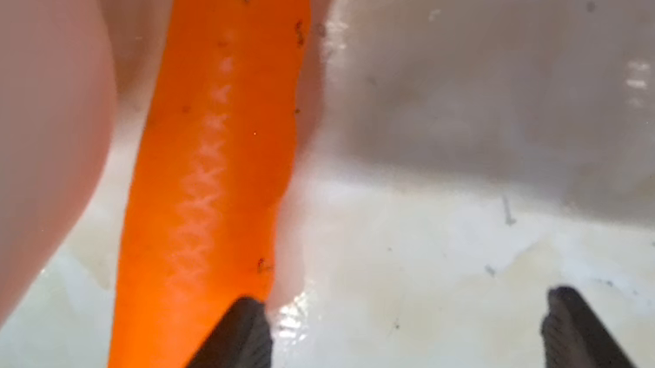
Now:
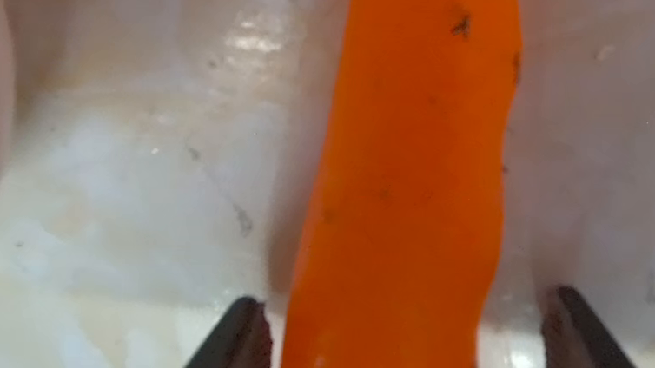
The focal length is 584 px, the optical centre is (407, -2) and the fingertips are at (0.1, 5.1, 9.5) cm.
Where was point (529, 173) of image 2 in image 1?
[388, 117]
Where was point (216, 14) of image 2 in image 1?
[131, 0]
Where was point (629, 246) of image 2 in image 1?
[483, 176]
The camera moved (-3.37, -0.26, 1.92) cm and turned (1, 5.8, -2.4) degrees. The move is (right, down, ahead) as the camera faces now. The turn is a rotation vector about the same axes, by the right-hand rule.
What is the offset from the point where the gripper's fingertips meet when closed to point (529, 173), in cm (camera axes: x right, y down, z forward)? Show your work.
In image 1: (388, 117)
Lens distortion: small
With the camera's turn undone = (388, 117) rotated by (-1, -5.8, 2.4) degrees = (323, 127)
Disparity in x = 323 − 529 = -206 px
Pixels from centre = 323 − 407 = -84 px
Depth = (focal length × move right − pixels from centre × move ahead) ÷ disparity = (584 × (-3.37) − (-84) × 1.92) ÷ (-206) = (-1968.08 − (-161.28)) ÷ (-206) = -1806.8 ÷ (-206) = 8.8 cm
Right of the camera = (x − centre x) × depth ÷ focal length = (529 − 407) × 8.8 ÷ 584 = 1.8 cm
Down from the camera = (y − centre y) × depth ÷ focal length = (173 − (-2)) × 8.8 ÷ 584 = 2.6 cm
Offset = (right, down, depth) − fingertips = (1.8, 2.6, 8.8) − (0.1, 5.1, 9.5) = (1.7, -2.5, -0.7) cm
Between the fingers? no
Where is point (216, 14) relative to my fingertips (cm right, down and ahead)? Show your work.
In image 1: (131, 0)
Lens distortion: small
With the camera's turn undone = (131, 0) rotated by (-1, -5.8, 2.4) degrees = (55, -3)
Disparity in x = 55 − 216 = -161 px
Pixels from centre = 55 − 407 = -352 px
Depth = (focal length × move right − pixels from centre × move ahead) ÷ disparity = (584 × (-3.37) − (-352) × 1.92) ÷ (-161) = (-1968.08 − (-675.84)) ÷ (-161) = -1292.24 ÷ (-161) = 8.0 cm
Right of the camera = (x − centre x) × depth ÷ focal length = (216 − 407) × 8.0 ÷ 584 = -2.6 cm
Down from the camera = (y − centre y) × depth ÷ focal length = (14 − (-2)) × 8.0 ÷ 584 = 0.2 cm
Offset = (right, down, depth) − fingertips = (-2.6, 0.2, 8.0) − (0.1, 5.1, 9.5) = (-2.7, -4.9, -1.5) cm
Between the fingers? no
